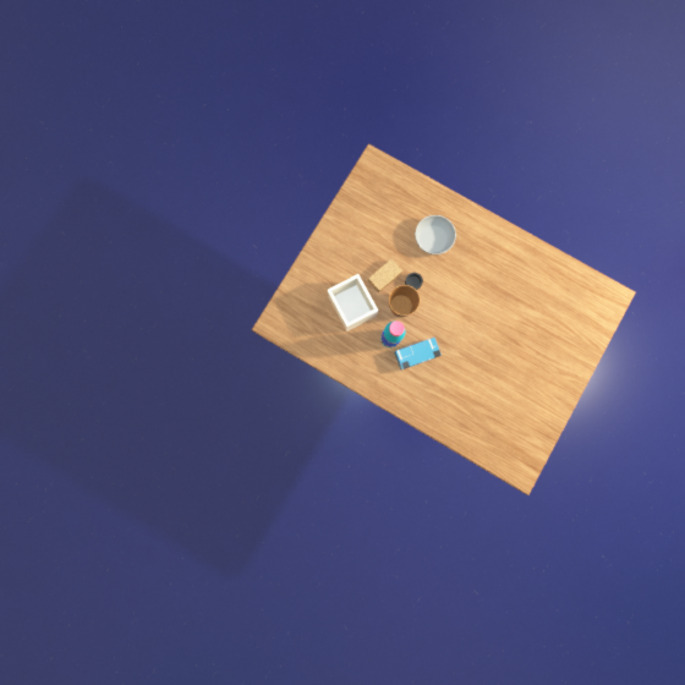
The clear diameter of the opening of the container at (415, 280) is 0.032 meters.
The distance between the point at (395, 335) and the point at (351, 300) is 0.194 meters.
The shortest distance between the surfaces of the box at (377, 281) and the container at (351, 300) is 0.024 meters.
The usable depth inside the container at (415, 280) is 0.013 meters.
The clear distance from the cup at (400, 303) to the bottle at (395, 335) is 0.024 meters.
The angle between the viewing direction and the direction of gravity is 8°.
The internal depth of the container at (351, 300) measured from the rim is 0.067 meters.
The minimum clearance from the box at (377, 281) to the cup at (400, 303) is 0.028 meters.
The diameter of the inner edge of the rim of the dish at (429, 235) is 0.093 meters.
